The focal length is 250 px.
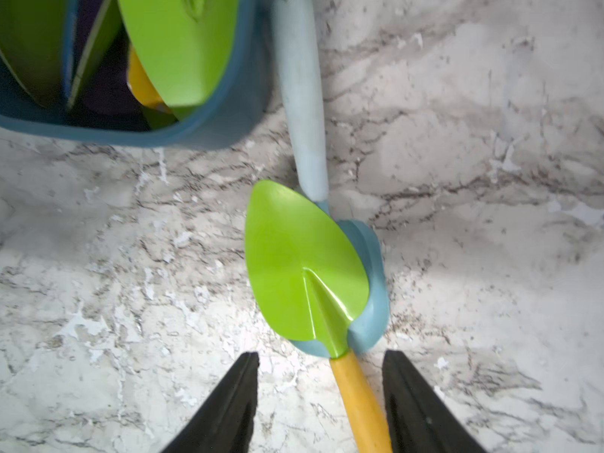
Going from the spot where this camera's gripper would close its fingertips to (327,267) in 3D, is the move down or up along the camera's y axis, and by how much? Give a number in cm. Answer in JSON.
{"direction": "up", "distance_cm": 2.6}

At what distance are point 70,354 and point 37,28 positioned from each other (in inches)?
8.47

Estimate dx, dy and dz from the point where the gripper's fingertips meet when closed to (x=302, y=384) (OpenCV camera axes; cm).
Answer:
(-0.4, 5.5, 8.6)

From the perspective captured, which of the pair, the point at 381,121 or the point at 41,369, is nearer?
the point at 381,121

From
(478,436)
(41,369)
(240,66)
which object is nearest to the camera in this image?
(240,66)

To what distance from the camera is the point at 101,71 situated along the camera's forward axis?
0.545ft

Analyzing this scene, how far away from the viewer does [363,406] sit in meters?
0.145

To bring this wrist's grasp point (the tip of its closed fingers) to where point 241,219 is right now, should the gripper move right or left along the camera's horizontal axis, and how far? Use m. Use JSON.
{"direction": "left", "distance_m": 0.048}

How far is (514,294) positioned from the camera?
0.501ft

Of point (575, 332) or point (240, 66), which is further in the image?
point (575, 332)

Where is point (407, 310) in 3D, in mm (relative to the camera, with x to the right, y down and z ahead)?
(70, 52, 166)

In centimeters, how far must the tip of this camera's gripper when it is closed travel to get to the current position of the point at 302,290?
6.9

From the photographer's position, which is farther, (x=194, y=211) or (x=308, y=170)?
(x=194, y=211)

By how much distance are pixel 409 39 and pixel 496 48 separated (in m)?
0.052

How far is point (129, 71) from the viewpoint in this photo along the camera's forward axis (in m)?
0.140

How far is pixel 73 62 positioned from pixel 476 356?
29.4cm

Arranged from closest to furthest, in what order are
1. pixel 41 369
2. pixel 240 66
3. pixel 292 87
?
pixel 240 66
pixel 292 87
pixel 41 369

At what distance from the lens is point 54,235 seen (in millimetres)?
213

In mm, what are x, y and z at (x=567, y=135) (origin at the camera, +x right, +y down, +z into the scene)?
(159, -51, 143)

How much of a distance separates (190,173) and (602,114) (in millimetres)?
262

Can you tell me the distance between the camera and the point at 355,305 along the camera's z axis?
0.525 feet

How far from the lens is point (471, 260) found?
0.156 metres

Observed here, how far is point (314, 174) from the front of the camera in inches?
5.89

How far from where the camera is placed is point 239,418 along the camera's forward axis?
77 mm

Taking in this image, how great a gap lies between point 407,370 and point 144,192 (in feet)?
0.663

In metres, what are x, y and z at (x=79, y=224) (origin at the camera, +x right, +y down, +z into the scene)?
(-0.174, -0.002, 0.208)

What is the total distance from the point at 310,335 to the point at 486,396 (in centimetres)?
12.0
